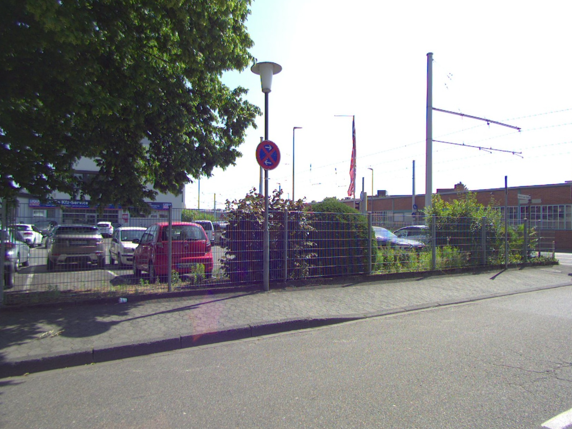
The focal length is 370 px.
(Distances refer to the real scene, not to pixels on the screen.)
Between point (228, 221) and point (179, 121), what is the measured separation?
330 centimetres

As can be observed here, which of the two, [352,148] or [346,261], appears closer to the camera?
[346,261]

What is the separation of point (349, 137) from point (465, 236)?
1076 centimetres

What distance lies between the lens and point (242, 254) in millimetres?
8376

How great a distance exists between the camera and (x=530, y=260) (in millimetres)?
13656

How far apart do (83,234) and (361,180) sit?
16.2m

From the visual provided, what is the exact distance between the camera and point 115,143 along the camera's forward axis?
21.9 ft

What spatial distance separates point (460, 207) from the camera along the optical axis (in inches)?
506

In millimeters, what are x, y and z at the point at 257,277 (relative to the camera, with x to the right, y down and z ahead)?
(-625, 1316, 7925)

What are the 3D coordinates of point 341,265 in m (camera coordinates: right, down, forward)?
(1.38, 1.24, 9.32)

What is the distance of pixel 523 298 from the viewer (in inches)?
304

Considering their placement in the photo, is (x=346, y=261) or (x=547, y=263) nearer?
(x=346, y=261)

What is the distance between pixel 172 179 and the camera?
798 cm

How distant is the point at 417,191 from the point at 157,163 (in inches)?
1601

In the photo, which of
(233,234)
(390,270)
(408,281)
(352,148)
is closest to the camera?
(233,234)

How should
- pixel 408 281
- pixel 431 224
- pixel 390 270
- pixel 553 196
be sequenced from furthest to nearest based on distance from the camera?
pixel 553 196
pixel 431 224
pixel 390 270
pixel 408 281

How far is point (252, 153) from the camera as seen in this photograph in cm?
705

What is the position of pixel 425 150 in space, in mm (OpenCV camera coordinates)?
(6878, -3047, 18597)

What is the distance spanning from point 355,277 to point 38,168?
23.1 ft

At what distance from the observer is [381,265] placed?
11.2m

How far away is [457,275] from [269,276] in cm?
543

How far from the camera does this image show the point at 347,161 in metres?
22.8

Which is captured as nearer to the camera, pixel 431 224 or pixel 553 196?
pixel 431 224
